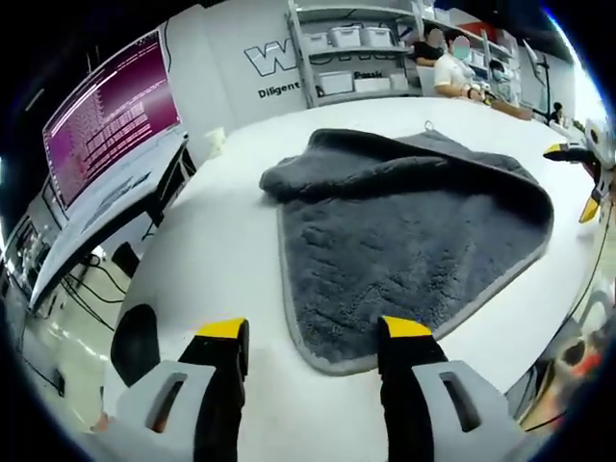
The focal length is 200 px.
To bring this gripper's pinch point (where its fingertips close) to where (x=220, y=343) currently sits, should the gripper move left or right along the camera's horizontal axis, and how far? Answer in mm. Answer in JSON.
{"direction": "left", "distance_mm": 41}

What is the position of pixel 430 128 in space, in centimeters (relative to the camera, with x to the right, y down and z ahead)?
(30.8, -26.6, 41.6)

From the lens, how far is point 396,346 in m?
0.077

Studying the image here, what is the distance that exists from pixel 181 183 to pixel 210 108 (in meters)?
0.989

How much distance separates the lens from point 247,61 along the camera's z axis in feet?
5.832

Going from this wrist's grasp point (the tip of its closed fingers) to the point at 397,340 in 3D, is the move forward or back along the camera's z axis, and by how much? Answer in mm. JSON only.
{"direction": "back", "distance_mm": 43}

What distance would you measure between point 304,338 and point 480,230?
0.633 ft

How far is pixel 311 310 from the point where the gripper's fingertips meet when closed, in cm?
1.9

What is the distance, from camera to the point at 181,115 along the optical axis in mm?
1821

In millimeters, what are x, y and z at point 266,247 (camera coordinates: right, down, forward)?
(-48, 18, 209)

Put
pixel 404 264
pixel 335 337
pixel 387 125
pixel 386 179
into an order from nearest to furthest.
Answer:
pixel 335 337 → pixel 404 264 → pixel 386 179 → pixel 387 125

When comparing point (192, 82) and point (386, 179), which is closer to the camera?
point (386, 179)

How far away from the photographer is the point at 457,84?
890 millimetres

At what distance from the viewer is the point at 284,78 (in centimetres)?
203.7

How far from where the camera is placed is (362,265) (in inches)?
6.43

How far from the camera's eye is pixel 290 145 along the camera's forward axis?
0.465 m

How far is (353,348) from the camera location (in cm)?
11.3

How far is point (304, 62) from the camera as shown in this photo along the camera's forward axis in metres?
1.485

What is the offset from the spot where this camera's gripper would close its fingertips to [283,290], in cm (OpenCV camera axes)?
(-2.1, -0.1, 4.0)

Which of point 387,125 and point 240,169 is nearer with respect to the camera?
point 240,169

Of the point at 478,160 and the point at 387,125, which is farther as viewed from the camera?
the point at 387,125

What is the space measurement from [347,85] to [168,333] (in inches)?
101.58

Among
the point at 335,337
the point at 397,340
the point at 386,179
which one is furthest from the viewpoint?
the point at 386,179

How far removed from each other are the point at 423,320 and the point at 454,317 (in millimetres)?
26

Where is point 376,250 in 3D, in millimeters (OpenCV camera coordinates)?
(56, 17, 171)

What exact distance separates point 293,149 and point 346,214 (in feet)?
0.932
